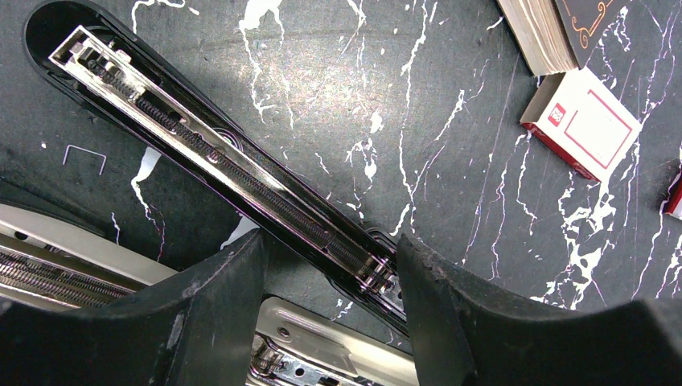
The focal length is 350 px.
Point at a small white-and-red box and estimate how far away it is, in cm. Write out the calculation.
Position in the image: (576, 117)
Edges: (556, 153), (608, 90)
Size in the image = √((608 - 556)² + (153 - 90)²) = 82 px
True size ≈ 4.1 cm
Distance from the camera = focal length · true size / size in the image = 350 · 4.1 / 82 = 17.5 cm
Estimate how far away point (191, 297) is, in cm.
7.9
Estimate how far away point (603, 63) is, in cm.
19.1
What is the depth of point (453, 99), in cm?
16.8
